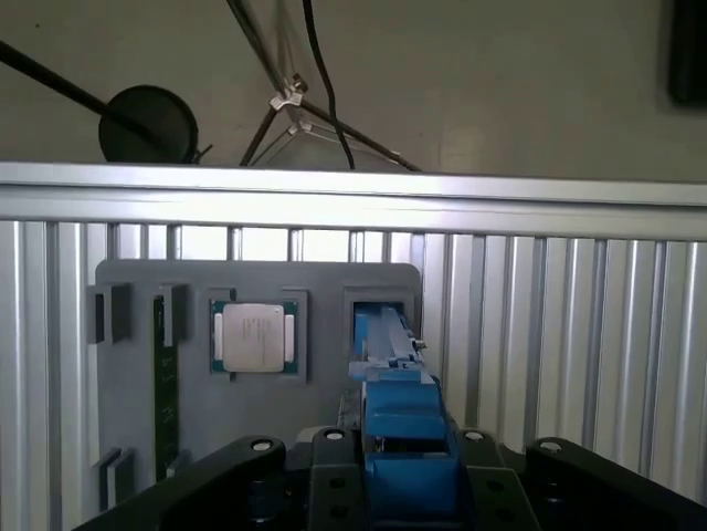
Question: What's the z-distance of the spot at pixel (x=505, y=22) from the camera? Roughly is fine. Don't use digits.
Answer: Forty-four inches.

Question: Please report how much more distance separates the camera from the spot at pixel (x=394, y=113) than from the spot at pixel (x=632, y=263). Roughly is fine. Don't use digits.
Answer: Thirty-two inches.

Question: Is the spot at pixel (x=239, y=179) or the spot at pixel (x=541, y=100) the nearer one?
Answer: The spot at pixel (x=239, y=179).

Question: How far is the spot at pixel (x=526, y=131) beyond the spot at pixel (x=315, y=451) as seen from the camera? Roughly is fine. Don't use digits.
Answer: Thirty-nine inches.

